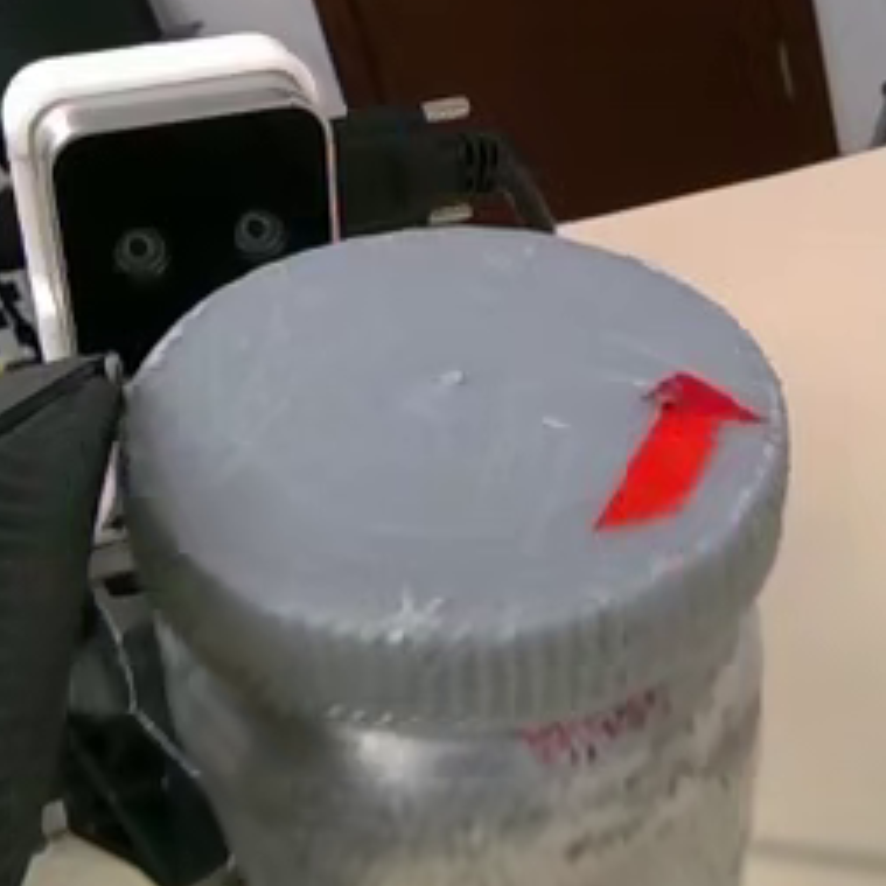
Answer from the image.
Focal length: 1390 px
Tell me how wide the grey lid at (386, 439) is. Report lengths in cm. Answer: 4.4 centimetres
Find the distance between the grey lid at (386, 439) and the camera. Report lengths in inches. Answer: 3.7 inches
